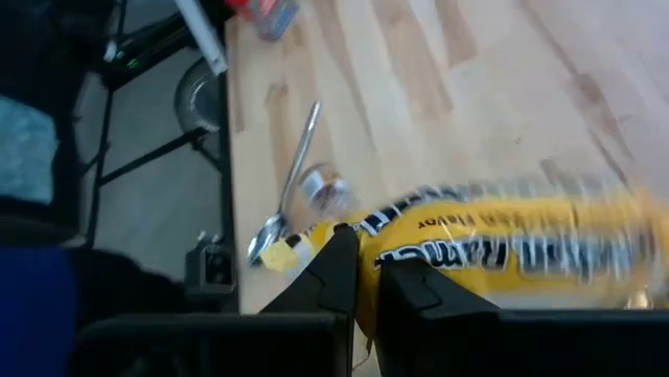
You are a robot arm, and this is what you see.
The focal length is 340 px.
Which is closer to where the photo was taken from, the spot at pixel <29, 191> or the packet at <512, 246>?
The closer one is the packet at <512, 246>.
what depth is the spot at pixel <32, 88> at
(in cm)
I'd say 223.0 centimeters.
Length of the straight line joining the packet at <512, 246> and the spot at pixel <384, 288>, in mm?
Estimated: 38 millimeters.
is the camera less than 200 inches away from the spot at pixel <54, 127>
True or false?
true
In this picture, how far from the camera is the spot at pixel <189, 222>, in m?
1.608 meters, roughly.
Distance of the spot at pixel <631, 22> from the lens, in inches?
Somewhere near 11.5 inches.
